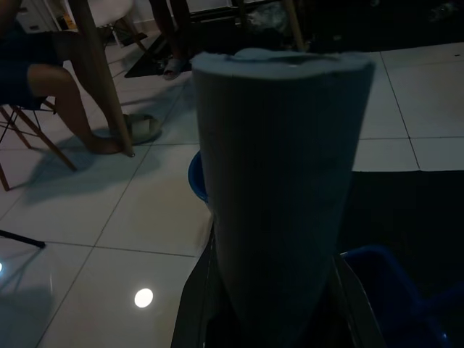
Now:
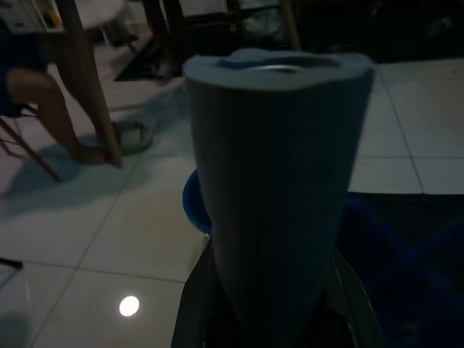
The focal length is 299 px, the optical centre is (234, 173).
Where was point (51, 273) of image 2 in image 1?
[70, 252]
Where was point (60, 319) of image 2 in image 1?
[80, 291]
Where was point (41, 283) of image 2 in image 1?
[62, 261]
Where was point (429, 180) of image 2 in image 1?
[426, 158]
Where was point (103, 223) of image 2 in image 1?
[117, 207]
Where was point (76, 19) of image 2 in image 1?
[88, 16]
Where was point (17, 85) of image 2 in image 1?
[36, 80]
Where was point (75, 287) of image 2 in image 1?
[92, 263]
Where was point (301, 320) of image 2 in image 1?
on the gripper
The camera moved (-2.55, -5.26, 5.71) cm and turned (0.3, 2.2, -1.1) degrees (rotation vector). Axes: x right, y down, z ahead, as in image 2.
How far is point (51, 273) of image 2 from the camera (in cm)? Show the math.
Match in image 1: (70, 252)
Lens distortion: small
Without the rotation = (70, 252) rotated by (-0.3, -2.2, 1.1) degrees = (53, 252)
Disparity in y = 252 - 273 = -21 px
Pixels from centre = 252 - 173 = 79 px
Depth = (focal length * move down - pixels from centre * move ahead) / disparity = (299 * (-5.26) - 79 * 5.71) / (-21) = (-1572.74 - 451.09) / (-21) = -2023.83 / (-21) = 96.4 cm
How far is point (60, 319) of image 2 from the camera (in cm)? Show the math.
Match in image 1: (80, 291)
Lens distortion: small
Without the rotation = (80, 291) rotated by (-0.3, -2.2, 1.1) degrees = (63, 292)
Disparity in y = 292 - 319 = -27 px
Pixels from centre = 292 - 173 = 119 px
Depth = (focal length * move down - pixels from centre * move ahead) / disparity = (299 * (-5.26) - 119 * 5.71) / (-27) = (-1572.74 - 679.49) / (-27) = -2252.23 / (-27) = 83.4 cm
